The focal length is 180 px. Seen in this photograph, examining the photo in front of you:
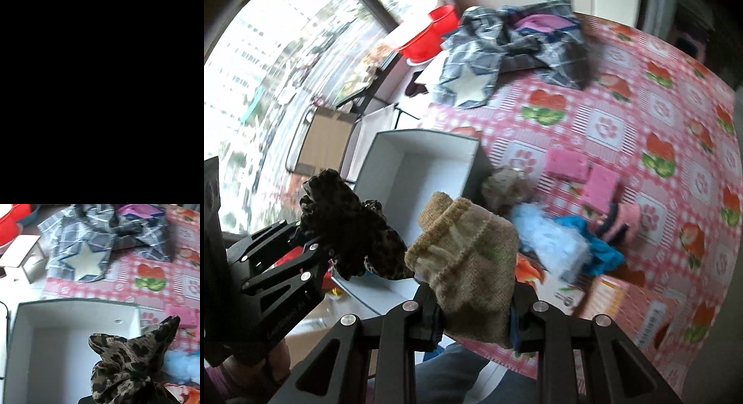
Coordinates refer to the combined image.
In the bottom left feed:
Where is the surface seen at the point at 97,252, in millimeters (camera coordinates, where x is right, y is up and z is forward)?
(-9, 129, 440)

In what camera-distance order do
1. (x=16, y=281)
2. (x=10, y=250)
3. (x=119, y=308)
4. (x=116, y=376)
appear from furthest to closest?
(x=16, y=281) > (x=10, y=250) > (x=119, y=308) > (x=116, y=376)

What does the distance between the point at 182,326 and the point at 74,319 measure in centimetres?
22.8

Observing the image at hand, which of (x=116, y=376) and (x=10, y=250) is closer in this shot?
(x=116, y=376)

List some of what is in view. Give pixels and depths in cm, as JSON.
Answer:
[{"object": "crumpled leopard-print cloth", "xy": [128, 366], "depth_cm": 8.1}, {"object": "white open-topped box", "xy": [23, 343], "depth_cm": 29.7}]

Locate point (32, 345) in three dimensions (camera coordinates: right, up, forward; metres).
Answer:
(-0.139, -0.078, 0.340)

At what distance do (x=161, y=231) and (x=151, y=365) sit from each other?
44.9cm

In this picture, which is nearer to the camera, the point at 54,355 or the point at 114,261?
the point at 54,355

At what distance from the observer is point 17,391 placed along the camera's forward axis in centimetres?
24.7

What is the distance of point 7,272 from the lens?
3.463 ft

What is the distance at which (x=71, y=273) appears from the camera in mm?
432

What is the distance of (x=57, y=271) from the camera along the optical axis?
0.426m

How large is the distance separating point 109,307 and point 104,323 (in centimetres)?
5.3

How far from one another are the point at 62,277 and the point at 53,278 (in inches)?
0.93

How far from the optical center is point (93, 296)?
16.02 inches

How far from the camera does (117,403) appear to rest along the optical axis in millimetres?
70

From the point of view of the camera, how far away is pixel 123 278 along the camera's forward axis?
0.434 metres

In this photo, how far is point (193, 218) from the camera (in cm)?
58.8
